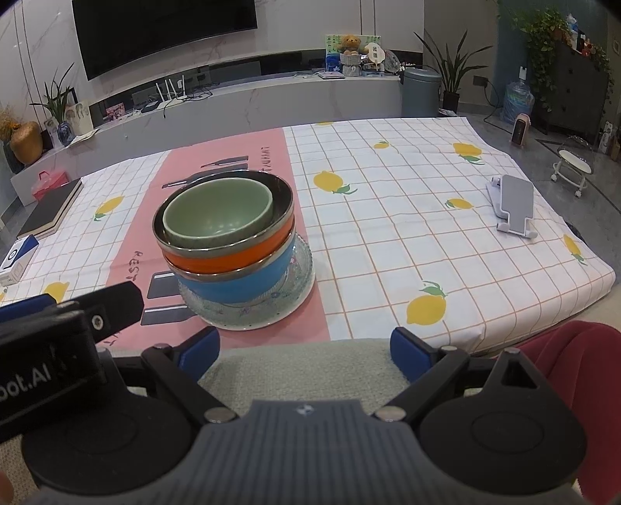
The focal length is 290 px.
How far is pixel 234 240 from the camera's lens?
21.1cm

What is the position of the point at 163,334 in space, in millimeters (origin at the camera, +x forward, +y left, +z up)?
(264, 145, -72)

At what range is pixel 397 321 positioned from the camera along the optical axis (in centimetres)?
25.8

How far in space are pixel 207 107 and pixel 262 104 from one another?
33.6cm

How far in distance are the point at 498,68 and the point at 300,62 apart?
5.182ft

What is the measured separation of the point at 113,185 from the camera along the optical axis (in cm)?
51.4

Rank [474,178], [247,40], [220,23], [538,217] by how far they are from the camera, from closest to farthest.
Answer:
[538,217]
[474,178]
[220,23]
[247,40]

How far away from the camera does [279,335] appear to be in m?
0.259

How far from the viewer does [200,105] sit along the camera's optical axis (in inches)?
58.29

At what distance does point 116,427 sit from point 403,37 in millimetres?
2222

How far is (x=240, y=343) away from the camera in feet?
0.833

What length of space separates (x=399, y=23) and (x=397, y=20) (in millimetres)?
22

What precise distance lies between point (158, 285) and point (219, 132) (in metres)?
1.598

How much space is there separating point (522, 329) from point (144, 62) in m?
2.194

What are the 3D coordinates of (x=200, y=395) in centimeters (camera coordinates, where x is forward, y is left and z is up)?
(6.5, 2.7, -3.3)

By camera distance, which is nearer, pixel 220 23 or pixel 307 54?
pixel 220 23

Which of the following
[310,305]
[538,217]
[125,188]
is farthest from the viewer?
[125,188]

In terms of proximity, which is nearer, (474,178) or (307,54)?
(474,178)

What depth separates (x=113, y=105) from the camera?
4.935 feet

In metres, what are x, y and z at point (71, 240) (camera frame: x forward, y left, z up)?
(0.395, 0.421, 0.039)

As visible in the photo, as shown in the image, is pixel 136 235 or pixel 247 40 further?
pixel 247 40

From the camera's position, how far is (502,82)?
1626 millimetres

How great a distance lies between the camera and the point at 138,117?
1.431m
